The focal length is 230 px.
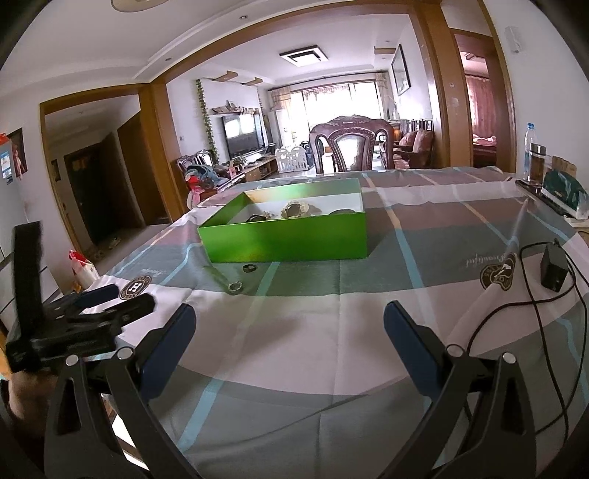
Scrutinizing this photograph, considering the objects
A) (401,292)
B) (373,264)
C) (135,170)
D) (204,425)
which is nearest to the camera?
(204,425)

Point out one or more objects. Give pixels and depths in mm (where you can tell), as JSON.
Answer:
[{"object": "dark ring", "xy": [249, 268]}, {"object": "wooden chair", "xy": [350, 146], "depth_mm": 1076}, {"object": "green tissue pack", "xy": [563, 193]}, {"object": "pale ring", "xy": [235, 286]}, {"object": "black adapter", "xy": [554, 267]}, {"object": "bottle", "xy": [528, 142]}]

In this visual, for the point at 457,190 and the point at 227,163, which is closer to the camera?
the point at 457,190

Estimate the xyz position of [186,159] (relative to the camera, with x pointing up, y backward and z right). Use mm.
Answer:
(1254, -3129, -1634)

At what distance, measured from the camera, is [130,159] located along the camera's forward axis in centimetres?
315.0

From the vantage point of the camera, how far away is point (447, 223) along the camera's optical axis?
364 mm

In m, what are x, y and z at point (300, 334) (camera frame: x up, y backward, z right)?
(-0.101, -0.229, 0.010)

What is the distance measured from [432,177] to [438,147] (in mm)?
1880

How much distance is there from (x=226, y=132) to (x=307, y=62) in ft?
7.51

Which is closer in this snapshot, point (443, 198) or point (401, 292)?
point (401, 292)

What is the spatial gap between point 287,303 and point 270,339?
0.197 ft

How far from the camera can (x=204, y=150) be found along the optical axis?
3.62m

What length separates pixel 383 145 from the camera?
3.305 ft

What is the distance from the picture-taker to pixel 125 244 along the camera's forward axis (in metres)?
3.09

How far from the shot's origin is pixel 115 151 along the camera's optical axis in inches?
122.41

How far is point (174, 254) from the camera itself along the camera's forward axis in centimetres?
47.0

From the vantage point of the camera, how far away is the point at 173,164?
2.98m

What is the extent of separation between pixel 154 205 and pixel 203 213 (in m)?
3.57
